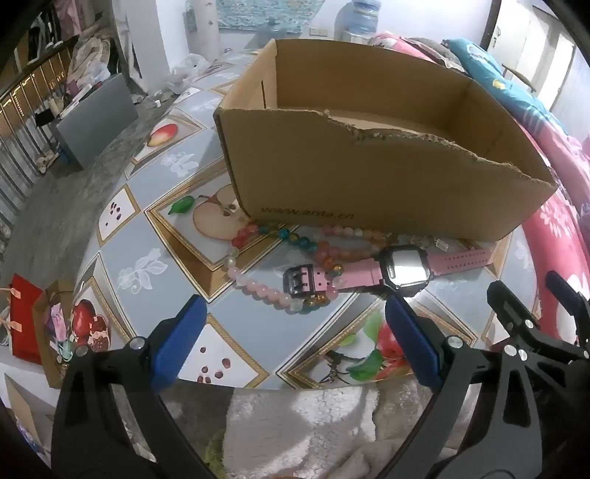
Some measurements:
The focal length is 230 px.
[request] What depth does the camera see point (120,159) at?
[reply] about 96 cm
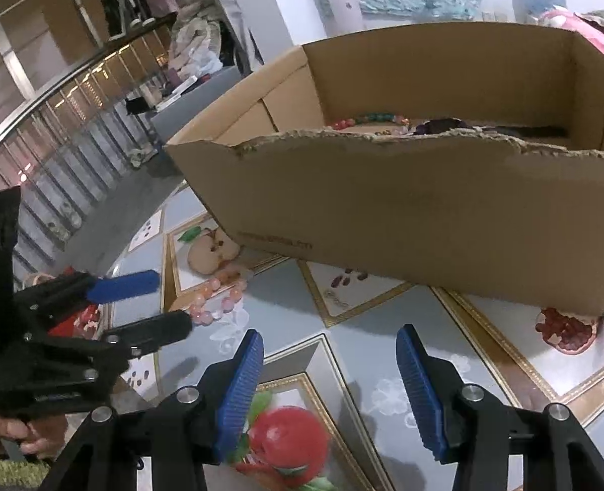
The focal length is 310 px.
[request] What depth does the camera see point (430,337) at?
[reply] about 16 cm
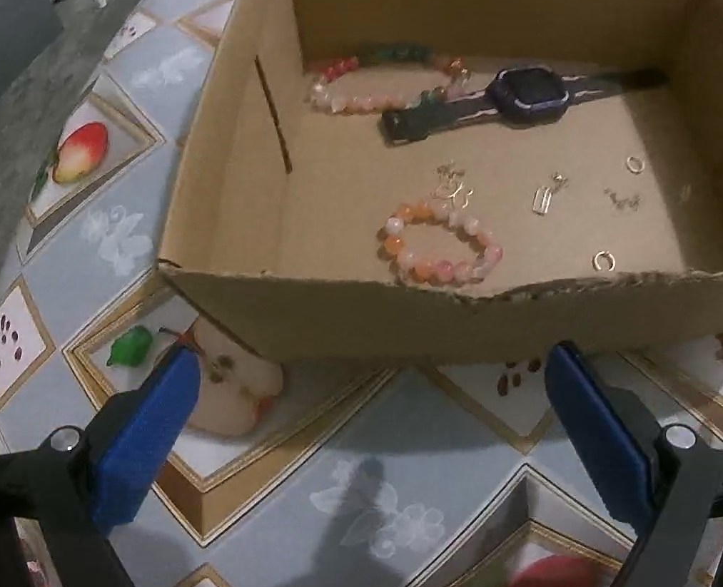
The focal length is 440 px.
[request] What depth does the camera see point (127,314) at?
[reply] about 22 cm
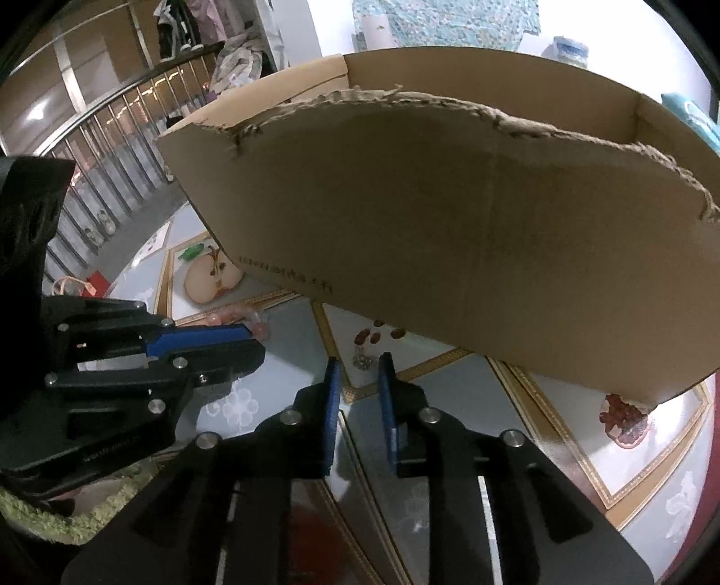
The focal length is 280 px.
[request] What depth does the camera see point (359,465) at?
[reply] about 11 cm
